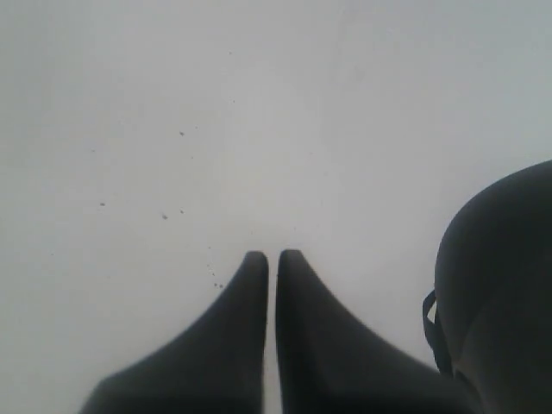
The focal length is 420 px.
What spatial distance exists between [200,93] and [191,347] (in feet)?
2.173

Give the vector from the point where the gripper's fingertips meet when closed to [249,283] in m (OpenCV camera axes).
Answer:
(-0.007, -0.010, -0.024)

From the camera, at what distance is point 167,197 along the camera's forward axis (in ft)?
2.214

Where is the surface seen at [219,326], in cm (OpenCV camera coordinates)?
(-1.0, 2.5, 7.7)

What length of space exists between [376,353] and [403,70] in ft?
2.487

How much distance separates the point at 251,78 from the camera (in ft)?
2.341

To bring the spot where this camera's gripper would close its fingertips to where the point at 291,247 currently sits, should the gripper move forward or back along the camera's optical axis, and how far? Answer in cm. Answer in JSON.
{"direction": "forward", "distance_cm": 58.5}

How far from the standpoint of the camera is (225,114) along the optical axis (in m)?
0.702

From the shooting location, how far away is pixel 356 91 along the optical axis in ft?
2.440

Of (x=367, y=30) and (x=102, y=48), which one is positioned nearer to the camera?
(x=102, y=48)

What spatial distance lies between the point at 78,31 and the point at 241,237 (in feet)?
1.343

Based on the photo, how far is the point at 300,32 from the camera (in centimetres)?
73.4

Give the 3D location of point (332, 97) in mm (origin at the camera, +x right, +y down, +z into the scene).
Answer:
(101, -156, 736)

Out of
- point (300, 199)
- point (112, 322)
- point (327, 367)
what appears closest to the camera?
point (327, 367)

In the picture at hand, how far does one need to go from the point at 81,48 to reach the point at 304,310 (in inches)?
27.50

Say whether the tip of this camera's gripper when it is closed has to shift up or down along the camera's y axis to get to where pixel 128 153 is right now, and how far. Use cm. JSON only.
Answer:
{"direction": "up", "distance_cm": 8.5}

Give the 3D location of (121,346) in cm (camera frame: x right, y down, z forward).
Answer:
(-22.7, 23.5, 63.5)

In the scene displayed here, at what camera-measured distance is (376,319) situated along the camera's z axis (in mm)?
718

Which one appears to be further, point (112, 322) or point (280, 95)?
point (280, 95)

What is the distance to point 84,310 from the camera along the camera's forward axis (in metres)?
0.630

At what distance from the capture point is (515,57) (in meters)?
0.793

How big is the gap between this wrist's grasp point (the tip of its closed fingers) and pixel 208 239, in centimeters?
57.6

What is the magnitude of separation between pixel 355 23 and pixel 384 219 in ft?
1.139

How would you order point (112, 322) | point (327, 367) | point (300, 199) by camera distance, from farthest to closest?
point (300, 199) > point (112, 322) > point (327, 367)

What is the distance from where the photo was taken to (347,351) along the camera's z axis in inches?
2.65

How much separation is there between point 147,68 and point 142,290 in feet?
1.144
